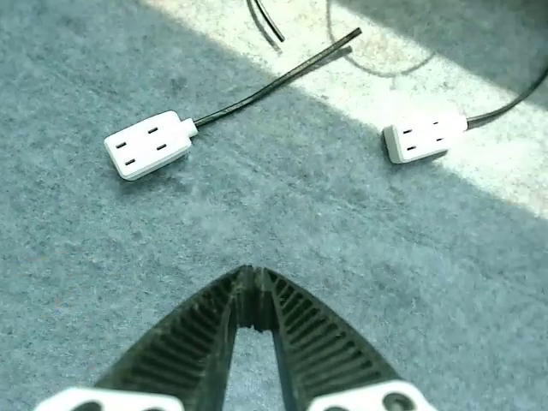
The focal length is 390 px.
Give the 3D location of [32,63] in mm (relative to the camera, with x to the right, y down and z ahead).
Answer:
(-171, -97, 263)

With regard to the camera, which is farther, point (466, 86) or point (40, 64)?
point (466, 86)

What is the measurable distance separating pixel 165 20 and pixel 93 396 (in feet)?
0.867

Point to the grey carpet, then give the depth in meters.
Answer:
(479, 283), 0.298 meters

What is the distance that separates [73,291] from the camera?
267 mm

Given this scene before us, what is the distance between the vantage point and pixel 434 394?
0.963ft

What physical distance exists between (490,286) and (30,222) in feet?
1.105

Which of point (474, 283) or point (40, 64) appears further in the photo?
point (474, 283)

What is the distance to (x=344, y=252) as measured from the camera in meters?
0.286

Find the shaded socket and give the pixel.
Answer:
(147, 144)

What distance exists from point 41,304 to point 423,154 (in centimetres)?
28.4

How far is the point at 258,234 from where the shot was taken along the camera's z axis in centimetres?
27.9

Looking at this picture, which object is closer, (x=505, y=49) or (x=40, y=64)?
(x=40, y=64)

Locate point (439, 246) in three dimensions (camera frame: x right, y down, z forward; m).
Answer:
(0.119, 0.031, 0.295)

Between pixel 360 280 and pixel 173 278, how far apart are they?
13.5cm

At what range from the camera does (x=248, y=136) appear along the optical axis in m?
0.279

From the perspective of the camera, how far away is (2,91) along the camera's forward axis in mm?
261

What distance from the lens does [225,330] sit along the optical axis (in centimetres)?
9.8

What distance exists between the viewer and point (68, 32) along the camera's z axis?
0.265 metres

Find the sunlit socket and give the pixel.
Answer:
(424, 139)
